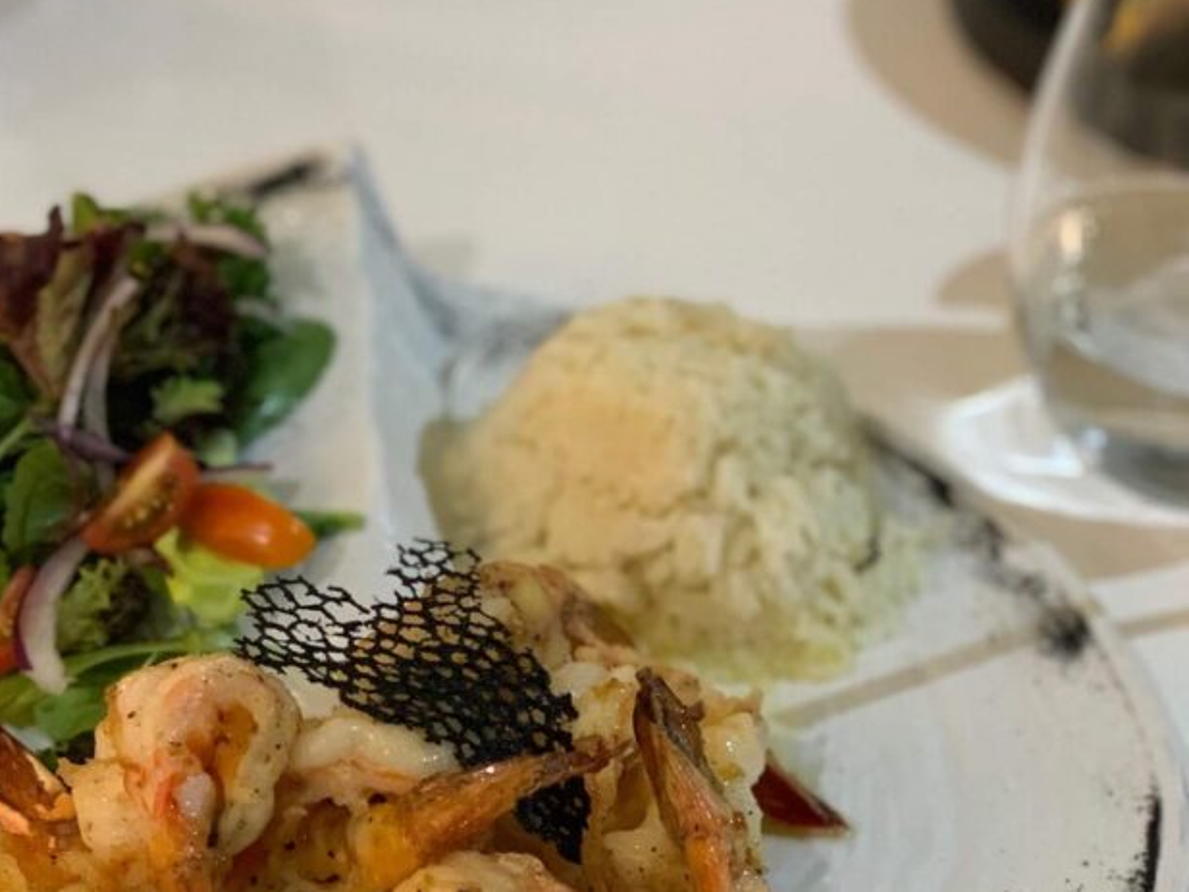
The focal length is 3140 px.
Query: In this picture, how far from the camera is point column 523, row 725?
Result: 48.2 cm.
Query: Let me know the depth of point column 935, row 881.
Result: 50.4 cm.
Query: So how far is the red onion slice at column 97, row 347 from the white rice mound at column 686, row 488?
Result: 11.0 cm.
